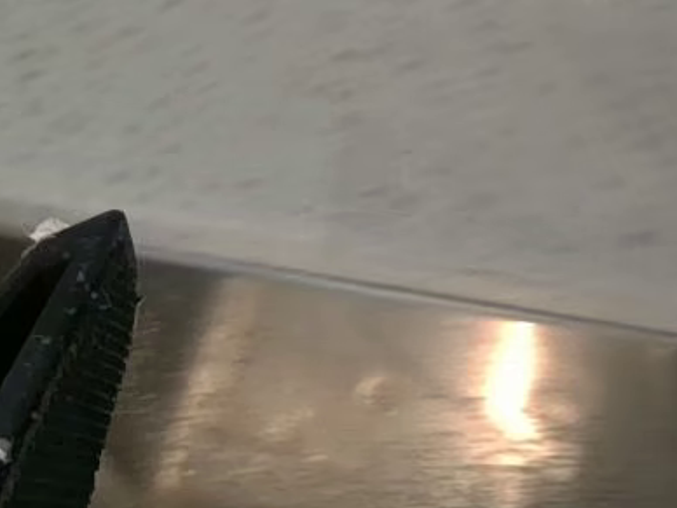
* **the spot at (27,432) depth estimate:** 9.4 cm
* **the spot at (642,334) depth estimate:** 22.0 cm
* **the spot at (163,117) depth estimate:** 25.2 cm
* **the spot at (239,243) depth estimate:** 23.8 cm
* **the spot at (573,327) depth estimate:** 22.5 cm
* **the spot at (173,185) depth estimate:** 24.4 cm
